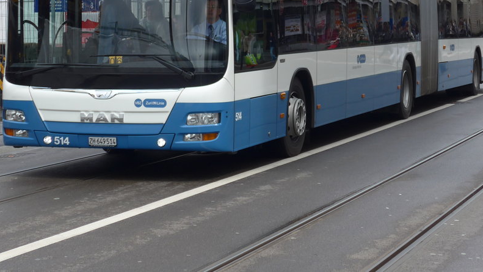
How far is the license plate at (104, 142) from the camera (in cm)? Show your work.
Opposite edges: (88, 141), (117, 142)
Real size ≈ 28.7 cm
Size in pixels = √((117 − 88)² + (142 − 141)²) = 29 px
Focal length ≈ 1310 px
Distance from the camera = focal length × real size ÷ size in pixels = 1310 × 28.7 ÷ 29 = 1296.4 cm
